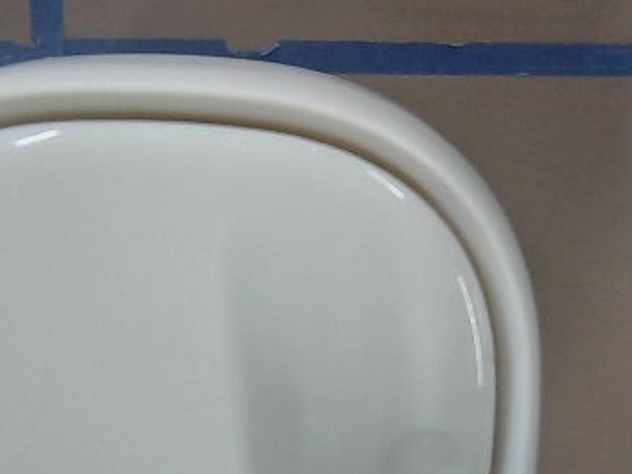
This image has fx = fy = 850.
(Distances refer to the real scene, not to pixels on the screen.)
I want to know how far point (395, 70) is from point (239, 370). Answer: roughly 14.4cm
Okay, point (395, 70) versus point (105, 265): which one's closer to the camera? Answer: Point (105, 265) is nearer the lens.
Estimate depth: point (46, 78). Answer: It's about 13.8cm away.
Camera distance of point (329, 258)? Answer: 14.5cm.
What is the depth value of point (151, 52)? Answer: I'd say 26.5cm.
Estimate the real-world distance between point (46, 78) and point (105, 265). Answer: ~3.2cm
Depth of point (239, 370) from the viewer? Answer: The camera is 14.9cm from point (239, 370).
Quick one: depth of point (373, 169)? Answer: Around 14.3cm.
